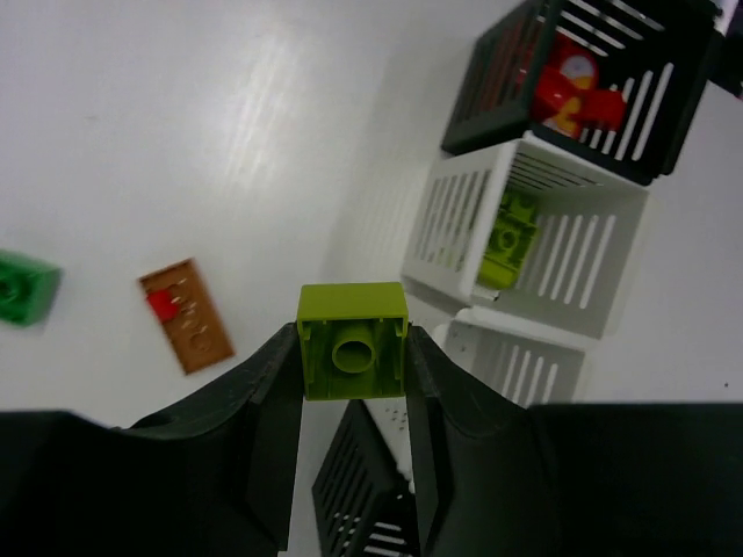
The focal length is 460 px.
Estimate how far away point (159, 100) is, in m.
0.253
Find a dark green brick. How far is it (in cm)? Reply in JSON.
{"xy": [23, 289], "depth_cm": 23.5}
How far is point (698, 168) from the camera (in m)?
0.335
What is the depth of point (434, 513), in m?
0.076
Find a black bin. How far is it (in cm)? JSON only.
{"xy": [650, 105], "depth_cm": 23.0}
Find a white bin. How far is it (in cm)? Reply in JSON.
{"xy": [581, 261], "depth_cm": 24.7}
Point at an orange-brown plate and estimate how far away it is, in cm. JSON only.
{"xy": [186, 316], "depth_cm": 26.4}
